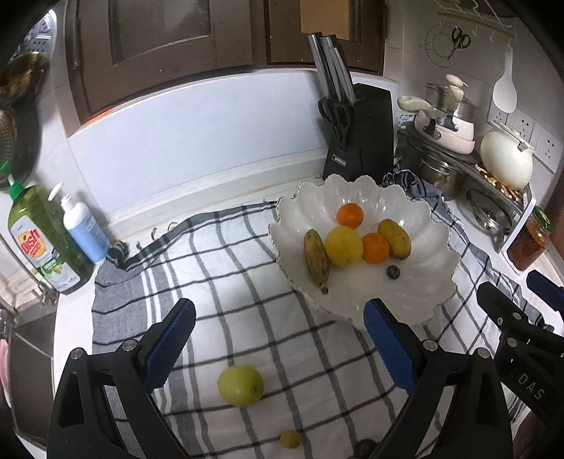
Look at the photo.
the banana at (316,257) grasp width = 1.1 inches.
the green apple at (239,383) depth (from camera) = 7.0 inches.
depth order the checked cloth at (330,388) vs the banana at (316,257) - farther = The banana.
